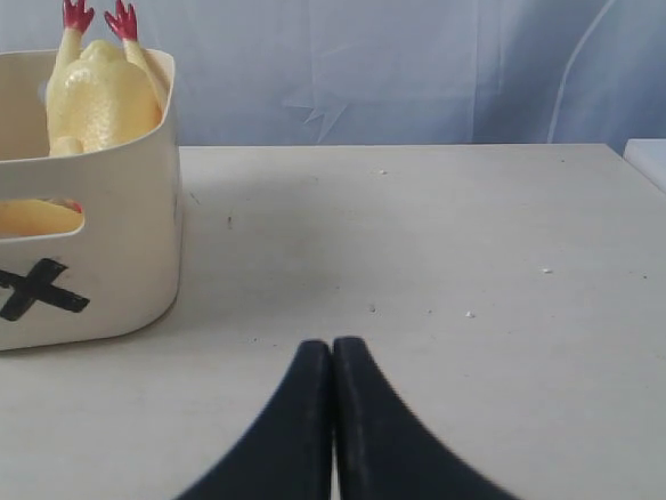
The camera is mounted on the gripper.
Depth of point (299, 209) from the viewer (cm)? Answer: 55.8 centimeters
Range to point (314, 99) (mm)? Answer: 777 millimeters
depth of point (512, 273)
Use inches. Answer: 18.6 inches
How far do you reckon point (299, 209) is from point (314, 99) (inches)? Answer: 10.9 inches
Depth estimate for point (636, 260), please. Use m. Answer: 0.490 meters
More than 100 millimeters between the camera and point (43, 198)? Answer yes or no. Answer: yes
